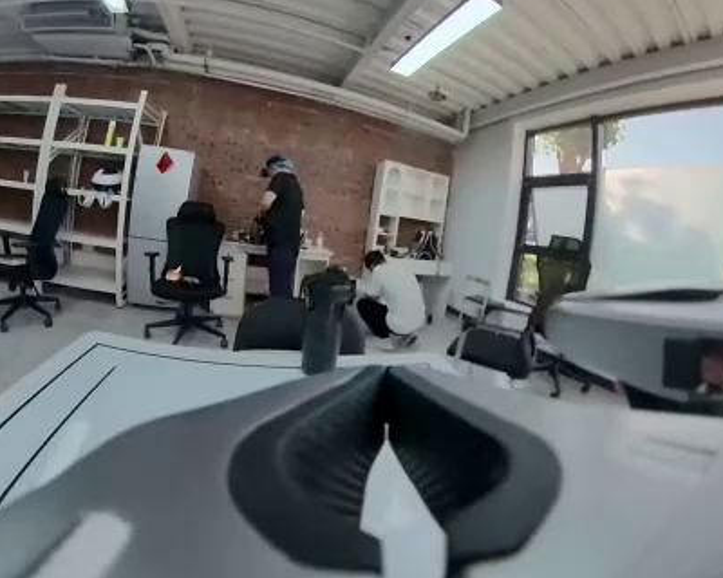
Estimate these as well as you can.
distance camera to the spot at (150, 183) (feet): 6.4
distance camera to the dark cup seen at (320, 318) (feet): 1.6
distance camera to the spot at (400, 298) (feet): 7.7
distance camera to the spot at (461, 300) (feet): 11.2
